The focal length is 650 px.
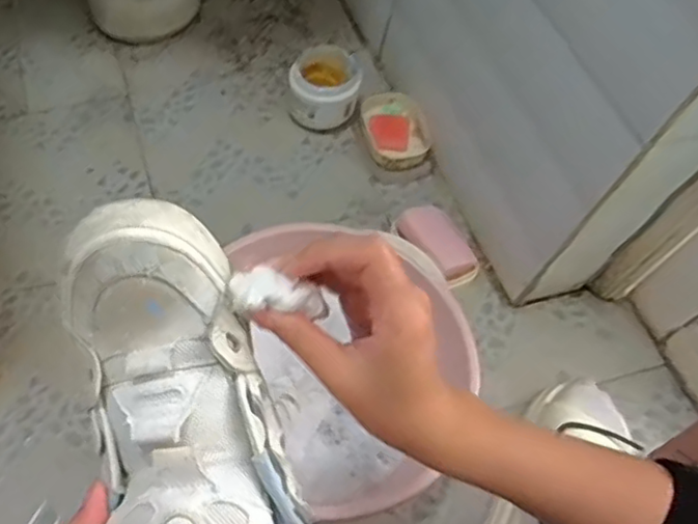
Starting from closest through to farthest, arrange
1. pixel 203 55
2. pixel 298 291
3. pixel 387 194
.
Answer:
pixel 298 291 < pixel 387 194 < pixel 203 55

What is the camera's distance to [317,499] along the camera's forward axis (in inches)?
27.61

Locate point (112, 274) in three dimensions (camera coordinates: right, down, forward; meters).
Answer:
(-0.112, 0.006, 0.292)

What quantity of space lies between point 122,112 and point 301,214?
1.052 ft

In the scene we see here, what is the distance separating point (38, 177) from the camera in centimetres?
86.4

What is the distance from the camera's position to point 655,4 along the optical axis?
1.904 ft

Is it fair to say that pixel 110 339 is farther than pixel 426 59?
No

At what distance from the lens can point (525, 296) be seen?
888 millimetres

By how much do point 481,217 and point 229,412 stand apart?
64.9 centimetres

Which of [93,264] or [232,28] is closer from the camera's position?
[93,264]

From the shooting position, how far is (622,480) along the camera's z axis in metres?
0.361

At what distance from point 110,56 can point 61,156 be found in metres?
0.207

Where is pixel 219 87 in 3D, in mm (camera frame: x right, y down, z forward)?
(-211, -279, 1026)

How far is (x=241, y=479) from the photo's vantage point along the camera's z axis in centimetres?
30.5

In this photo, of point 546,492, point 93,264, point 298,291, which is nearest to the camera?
point 93,264

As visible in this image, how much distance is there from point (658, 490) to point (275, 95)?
0.806 m

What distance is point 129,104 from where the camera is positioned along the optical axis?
0.969m

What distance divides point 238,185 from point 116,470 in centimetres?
65.4

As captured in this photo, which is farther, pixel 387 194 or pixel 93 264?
pixel 387 194

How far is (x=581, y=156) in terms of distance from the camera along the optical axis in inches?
28.16

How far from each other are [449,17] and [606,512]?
2.224 ft

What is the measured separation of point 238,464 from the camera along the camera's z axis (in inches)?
12.08

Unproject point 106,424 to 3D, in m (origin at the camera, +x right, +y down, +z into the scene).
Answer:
(-0.122, 0.082, 0.310)
